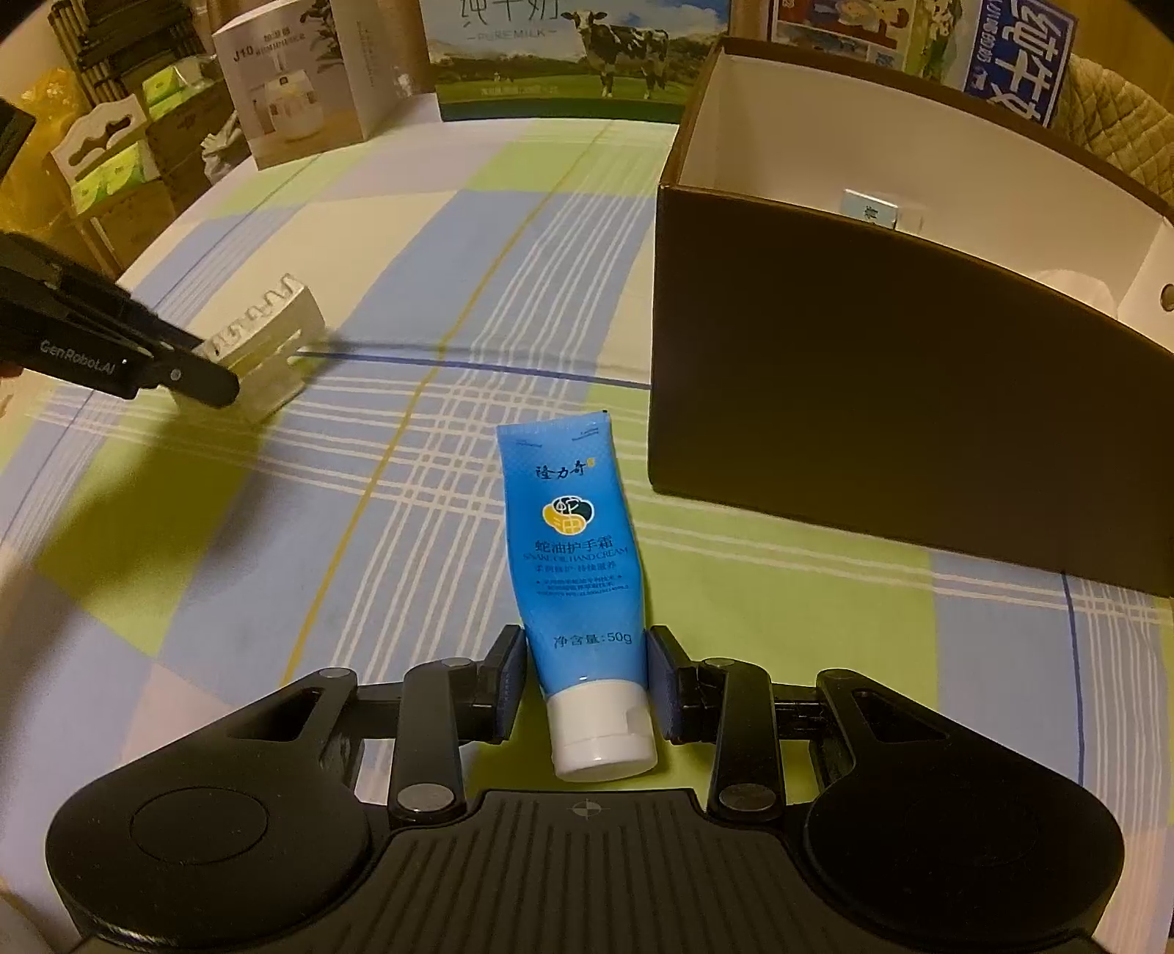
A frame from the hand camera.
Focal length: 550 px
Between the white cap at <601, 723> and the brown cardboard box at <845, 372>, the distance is 10.7 cm.
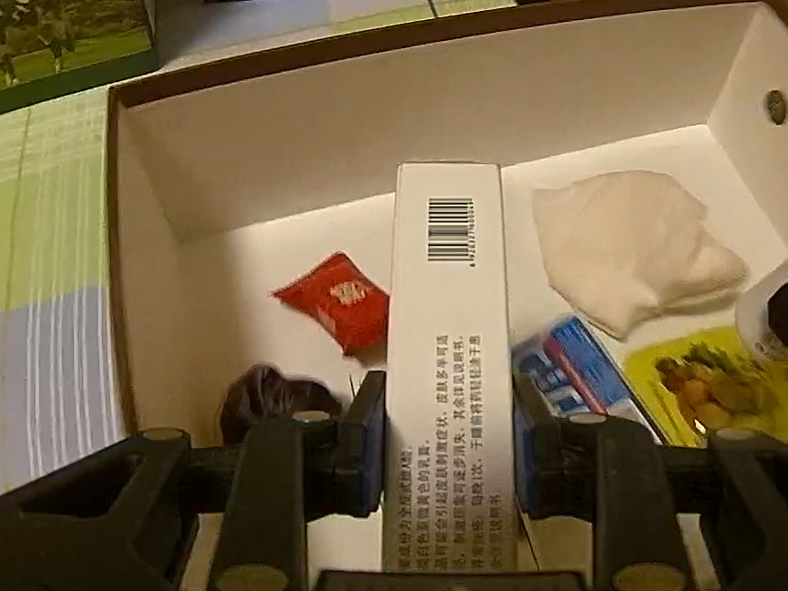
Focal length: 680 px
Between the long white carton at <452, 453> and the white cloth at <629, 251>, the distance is 22.0 cm.
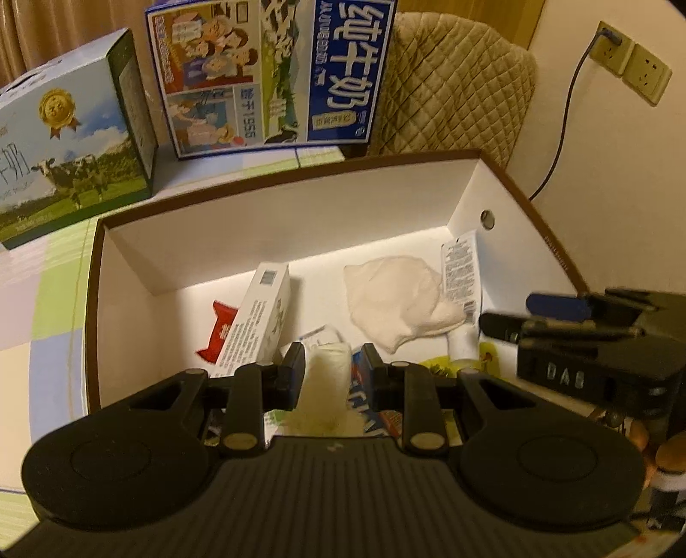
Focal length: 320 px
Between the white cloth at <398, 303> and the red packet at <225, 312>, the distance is 14.9 cm.
